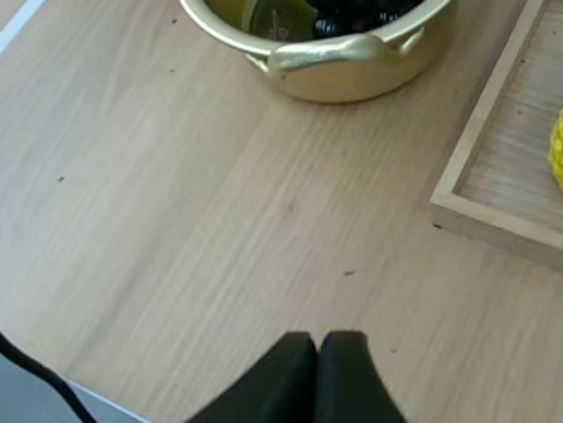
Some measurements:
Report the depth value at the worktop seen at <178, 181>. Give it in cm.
41.1
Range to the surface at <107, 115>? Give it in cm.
44.6
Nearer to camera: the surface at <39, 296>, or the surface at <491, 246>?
surface at <491, 246>
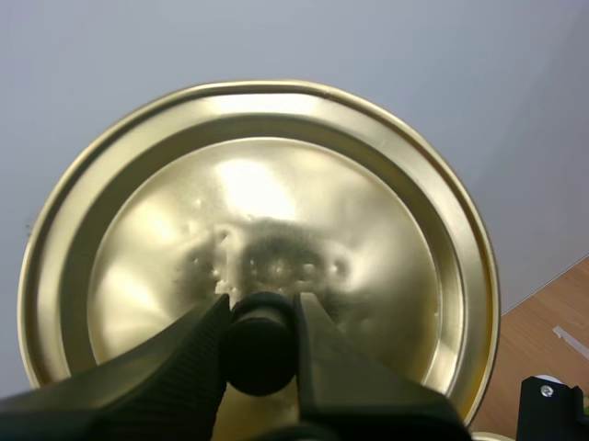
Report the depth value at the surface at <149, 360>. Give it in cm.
7.5
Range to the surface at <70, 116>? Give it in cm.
24.5
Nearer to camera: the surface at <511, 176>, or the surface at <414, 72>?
surface at <414, 72>
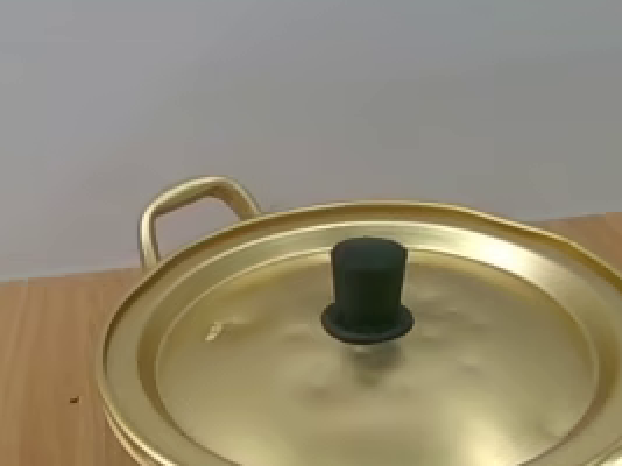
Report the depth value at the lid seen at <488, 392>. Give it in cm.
25.6
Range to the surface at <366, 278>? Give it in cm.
26.6
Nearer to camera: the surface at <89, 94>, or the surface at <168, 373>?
surface at <168, 373>
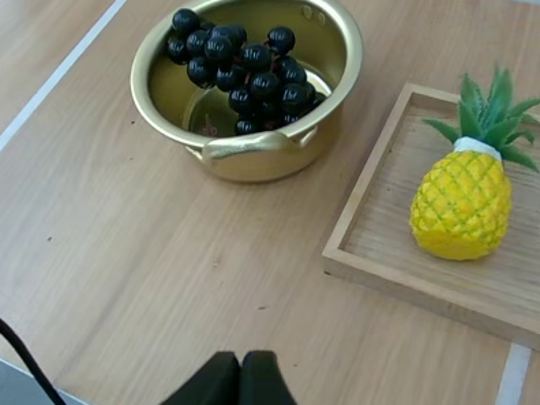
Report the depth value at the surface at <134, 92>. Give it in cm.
38.5
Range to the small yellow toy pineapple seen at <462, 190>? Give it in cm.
29.9
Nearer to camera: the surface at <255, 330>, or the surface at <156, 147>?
surface at <255, 330>
